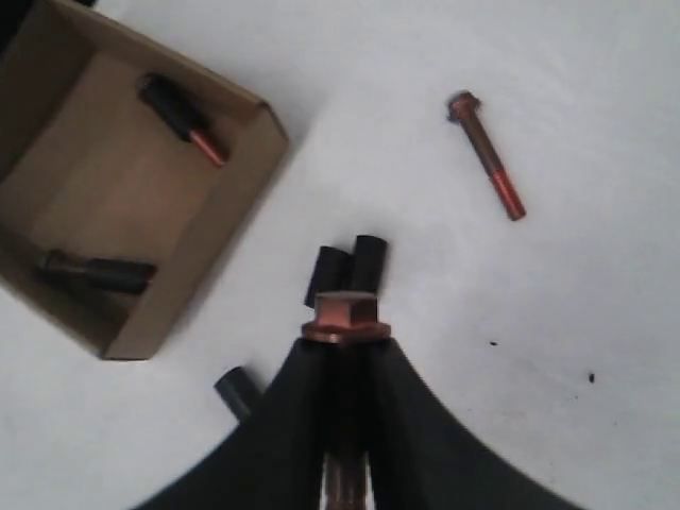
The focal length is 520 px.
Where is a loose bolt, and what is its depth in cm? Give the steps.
Pixel: (486, 156)
Edges: (457, 94), (508, 216)
Size in the image = √((508 - 457)² + (216 - 94)²) = 132 px
True size ≈ 7.9 cm
Depth = focal length × true size / size in the image = 520 × 7.9 / 132 = 31.1 cm
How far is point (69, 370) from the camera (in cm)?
31.0
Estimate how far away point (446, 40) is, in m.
0.328
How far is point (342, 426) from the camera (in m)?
0.106
